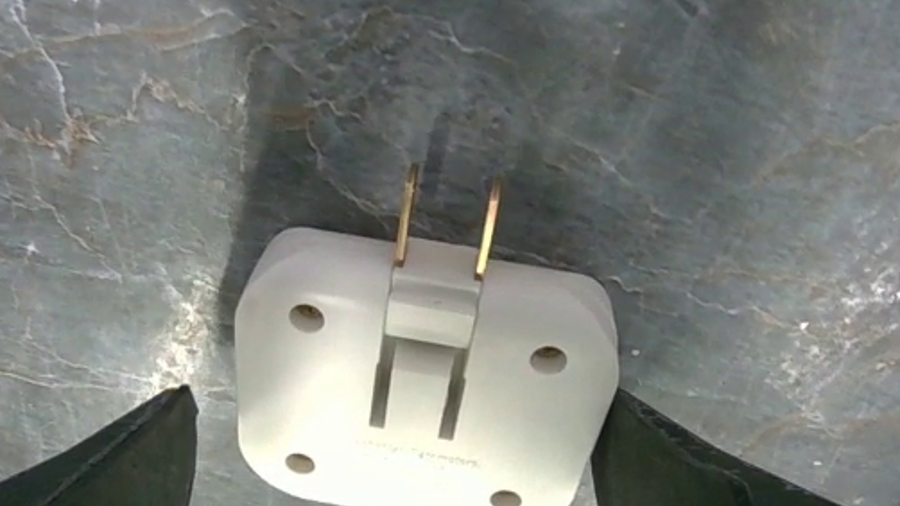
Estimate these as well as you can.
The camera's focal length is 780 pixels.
(1) Is the plug within a radius of 3 centimeters around the gripper fingertips?
Solution: yes
